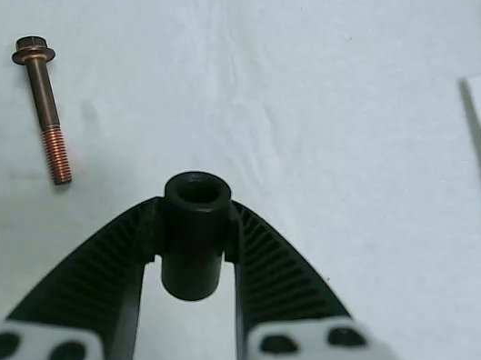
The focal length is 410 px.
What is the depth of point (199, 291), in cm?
13.3
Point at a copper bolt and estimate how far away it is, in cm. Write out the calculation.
Position in the image: (32, 53)
Edges: (27, 37), (68, 159)
Apparent span = sqrt((68 - 27)**2 + (159 - 37)**2) = 129 px
True span ~ 6.1 cm
Distance from the camera = focal length * true span / apparent span = 410 * 6.1 / 129 = 19.4 cm
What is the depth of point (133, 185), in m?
0.20
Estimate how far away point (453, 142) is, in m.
0.20
